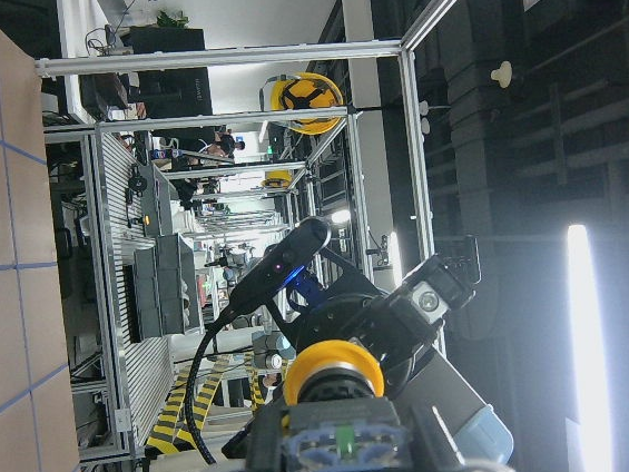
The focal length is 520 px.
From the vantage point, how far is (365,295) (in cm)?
32.8

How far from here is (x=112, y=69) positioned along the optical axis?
4.085 ft

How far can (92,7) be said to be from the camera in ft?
7.216

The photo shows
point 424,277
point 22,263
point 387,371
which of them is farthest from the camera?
point 22,263

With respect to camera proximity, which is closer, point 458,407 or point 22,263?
point 458,407

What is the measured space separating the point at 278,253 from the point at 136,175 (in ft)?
6.991

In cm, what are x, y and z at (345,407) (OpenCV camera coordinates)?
(0.9, 5.2, 15.6)

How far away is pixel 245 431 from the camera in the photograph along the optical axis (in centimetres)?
26.1

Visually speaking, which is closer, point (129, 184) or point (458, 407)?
point (458, 407)

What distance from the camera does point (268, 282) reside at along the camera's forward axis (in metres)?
0.350

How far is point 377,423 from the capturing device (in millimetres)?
148

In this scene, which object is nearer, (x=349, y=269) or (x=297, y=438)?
(x=297, y=438)

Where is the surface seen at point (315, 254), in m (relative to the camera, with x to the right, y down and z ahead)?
(0.001, 0.013, 0.353)

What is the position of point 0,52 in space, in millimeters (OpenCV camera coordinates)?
(-630, -368, 1029)

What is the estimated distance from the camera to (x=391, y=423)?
0.148 metres

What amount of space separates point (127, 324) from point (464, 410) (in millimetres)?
1709

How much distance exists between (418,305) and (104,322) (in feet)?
5.681

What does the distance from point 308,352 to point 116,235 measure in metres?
1.872

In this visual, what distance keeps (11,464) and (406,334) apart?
905mm

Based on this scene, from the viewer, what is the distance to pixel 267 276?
351mm

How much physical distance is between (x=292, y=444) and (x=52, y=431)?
1.136m

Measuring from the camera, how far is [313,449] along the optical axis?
5.50 inches

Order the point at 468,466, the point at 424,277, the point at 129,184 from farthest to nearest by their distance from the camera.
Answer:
the point at 129,184, the point at 424,277, the point at 468,466
